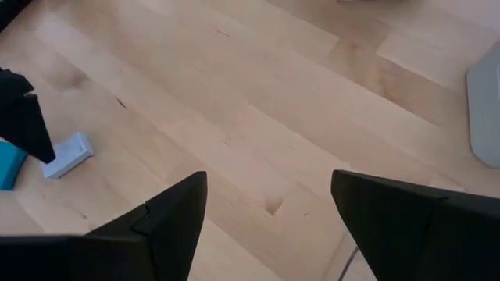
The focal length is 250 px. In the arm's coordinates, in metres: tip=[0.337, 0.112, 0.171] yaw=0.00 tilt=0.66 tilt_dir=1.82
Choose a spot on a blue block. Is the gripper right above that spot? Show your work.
Blue block: at (12, 155)
Where the gripper would land: (290, 200)
Offset right in the image: about -0.366 m
Offset up in the image: about 0.059 m
Image right, in the arm's axes = (cos(yaw), sin(yaw)) = (cos(0.00), sin(0.00)) = (1.000, 0.000)
Image up, in the arm's axes = (-sin(yaw), cos(yaw)) = (0.000, 1.000)
Move = offset right * image right + offset up * image up = -0.366 * (1.000, 0.000) + 0.059 * (0.000, 1.000) = (-0.366, 0.059) m
Target = tip + move = (0.337, 0.112) + (-0.366, 0.059) = (-0.029, 0.171) m
Length of the move = sqrt((-0.366)^2 + 0.059^2) = 0.371 m
Lined up (within 0.02 m)? 0.371 >= 0.02, so no
